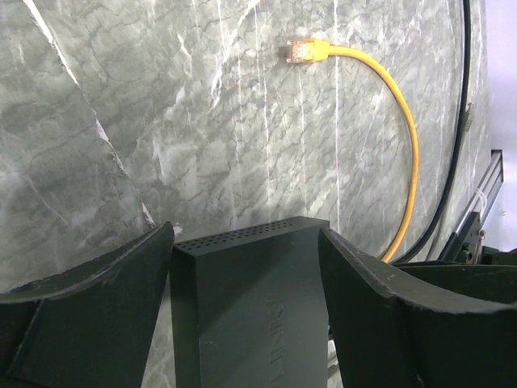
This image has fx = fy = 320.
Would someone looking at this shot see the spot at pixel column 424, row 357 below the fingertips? yes
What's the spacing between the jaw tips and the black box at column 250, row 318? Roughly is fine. approximately 0.04 metres
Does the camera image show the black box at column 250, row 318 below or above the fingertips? below
